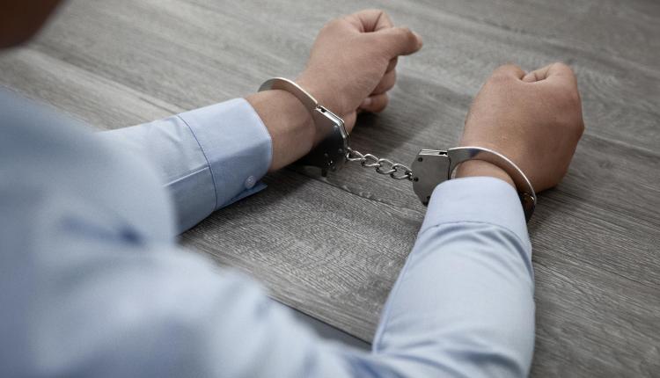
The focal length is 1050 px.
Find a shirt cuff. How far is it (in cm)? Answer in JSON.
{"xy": [231, 148], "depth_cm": 81.1}
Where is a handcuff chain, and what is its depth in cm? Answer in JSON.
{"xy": [380, 165], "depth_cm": 86.5}
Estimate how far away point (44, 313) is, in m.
0.53
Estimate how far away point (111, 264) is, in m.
0.55
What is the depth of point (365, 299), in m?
0.75
